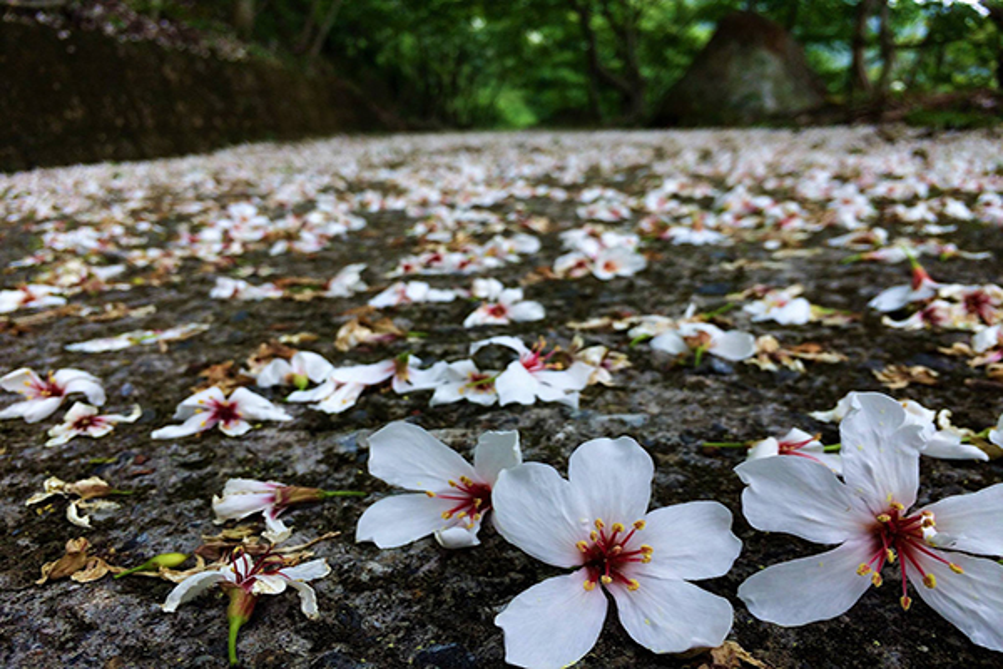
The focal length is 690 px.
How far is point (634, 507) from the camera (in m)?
0.126
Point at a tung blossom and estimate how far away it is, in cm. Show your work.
Position in the image: (437, 485)
Opposite edges: (360, 519), (520, 452)
Apparent size = √((520 − 360)² + (519 − 452)²) = 173 px
Physical size ≈ 3.6 cm
Distance = focal length × physical size ÷ apparent size = 690 × 3.6 ÷ 173 = 14.4 cm
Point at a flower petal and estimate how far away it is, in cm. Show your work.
Position in the image: (801, 500)
Opposite edges: (736, 472), (868, 526)
Apparent size = √((868 − 736)² + (526 − 472)²) = 143 px
Physical size ≈ 2.5 cm
Distance = focal length × physical size ÷ apparent size = 690 × 2.5 ÷ 143 = 12.1 cm
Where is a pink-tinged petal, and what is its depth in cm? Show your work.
Position in the image: (809, 586)
Opposite edges: (748, 606), (876, 547)
Apparent size = √((876 − 748)² + (606 − 547)²) = 141 px
Physical size ≈ 2.4 cm
Distance = focal length × physical size ÷ apparent size = 690 × 2.4 ÷ 141 = 11.7 cm
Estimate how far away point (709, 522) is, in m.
0.123
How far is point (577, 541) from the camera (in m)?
0.126
